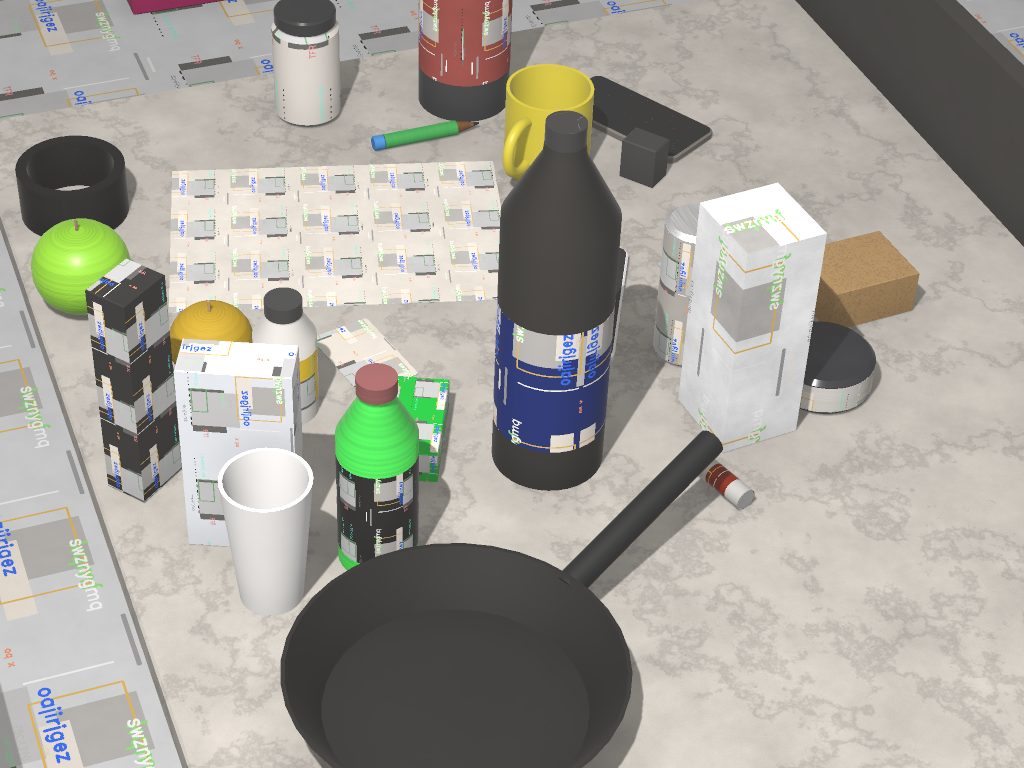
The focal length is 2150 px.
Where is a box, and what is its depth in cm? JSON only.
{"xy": [231, 418], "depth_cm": 152.7}
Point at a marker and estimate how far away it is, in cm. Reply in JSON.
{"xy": [419, 134], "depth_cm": 202.1}
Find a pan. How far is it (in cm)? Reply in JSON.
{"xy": [471, 651], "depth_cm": 153.2}
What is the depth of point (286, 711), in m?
1.489
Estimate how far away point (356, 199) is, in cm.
195.6
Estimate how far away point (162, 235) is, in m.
1.905
